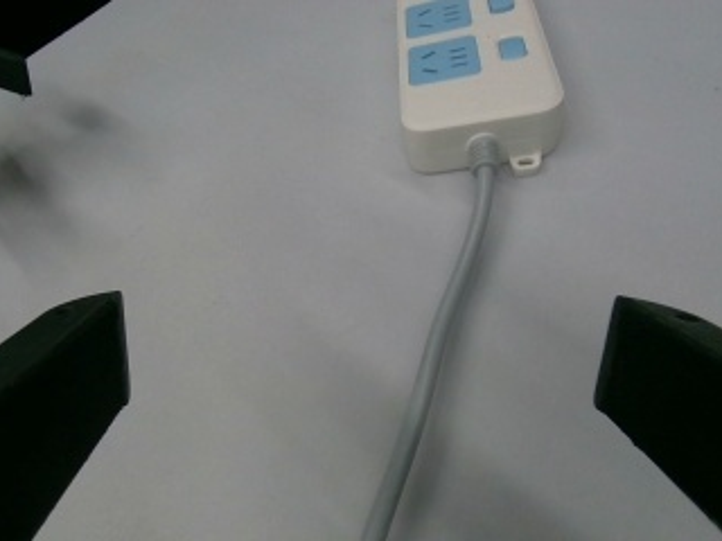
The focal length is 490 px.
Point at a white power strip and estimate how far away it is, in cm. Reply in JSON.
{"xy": [479, 80], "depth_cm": 22.8}
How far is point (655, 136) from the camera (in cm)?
21.5
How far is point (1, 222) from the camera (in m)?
0.34
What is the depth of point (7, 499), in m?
0.06
